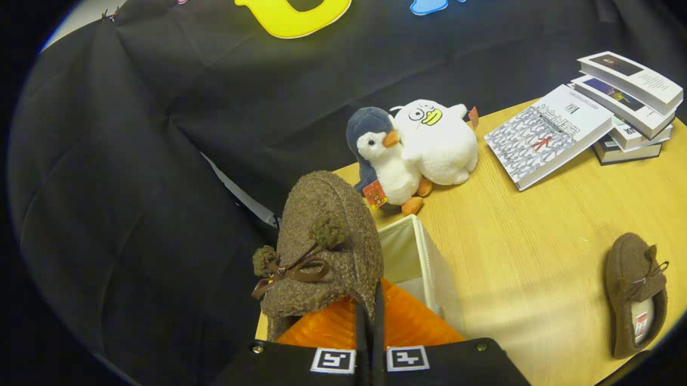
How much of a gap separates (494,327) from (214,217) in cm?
91.0

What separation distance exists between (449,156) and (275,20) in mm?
662

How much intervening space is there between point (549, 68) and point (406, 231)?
2.683ft

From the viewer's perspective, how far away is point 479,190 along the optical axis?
421 millimetres

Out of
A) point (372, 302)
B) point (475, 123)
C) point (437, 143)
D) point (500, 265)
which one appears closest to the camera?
point (372, 302)

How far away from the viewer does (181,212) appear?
73.4cm

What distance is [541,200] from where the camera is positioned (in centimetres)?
32.7

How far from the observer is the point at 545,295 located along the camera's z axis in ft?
0.762

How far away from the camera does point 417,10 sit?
0.485 m

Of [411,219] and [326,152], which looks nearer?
[411,219]

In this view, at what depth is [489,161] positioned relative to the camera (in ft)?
1.475

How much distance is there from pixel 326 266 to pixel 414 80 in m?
0.710

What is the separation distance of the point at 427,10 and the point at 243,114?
70.0cm

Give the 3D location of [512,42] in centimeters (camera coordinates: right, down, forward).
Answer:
(49.1, -52.1, 48.2)

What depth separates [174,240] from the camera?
686mm

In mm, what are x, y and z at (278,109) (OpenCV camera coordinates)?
(-218, -312, 761)

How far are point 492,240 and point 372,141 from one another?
0.278 meters

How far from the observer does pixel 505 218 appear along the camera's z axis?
35.5 centimetres

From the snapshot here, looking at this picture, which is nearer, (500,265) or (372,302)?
(372,302)

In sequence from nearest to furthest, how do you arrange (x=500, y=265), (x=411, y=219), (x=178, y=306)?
(x=411, y=219) < (x=500, y=265) < (x=178, y=306)

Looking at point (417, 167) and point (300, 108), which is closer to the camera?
point (417, 167)

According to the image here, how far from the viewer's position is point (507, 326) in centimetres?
23.9

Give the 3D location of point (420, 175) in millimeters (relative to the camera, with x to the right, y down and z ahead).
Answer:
(152, -39, 474)
